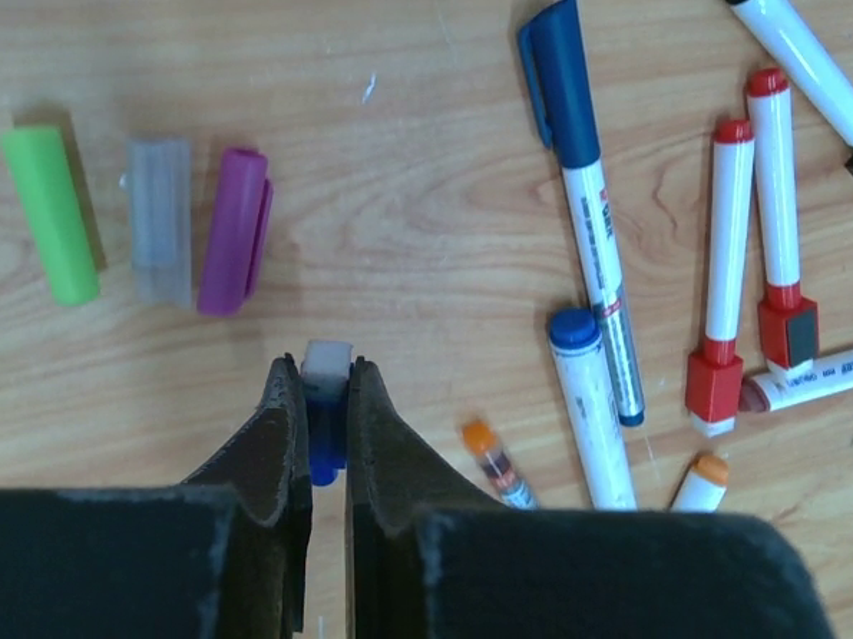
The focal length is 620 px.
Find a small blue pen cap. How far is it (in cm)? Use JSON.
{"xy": [548, 37], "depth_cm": 14.8}
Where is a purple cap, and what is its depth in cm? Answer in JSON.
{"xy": [244, 186], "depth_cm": 14.8}
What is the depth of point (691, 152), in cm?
18.1
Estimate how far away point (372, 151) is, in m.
0.160
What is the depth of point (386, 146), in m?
0.161
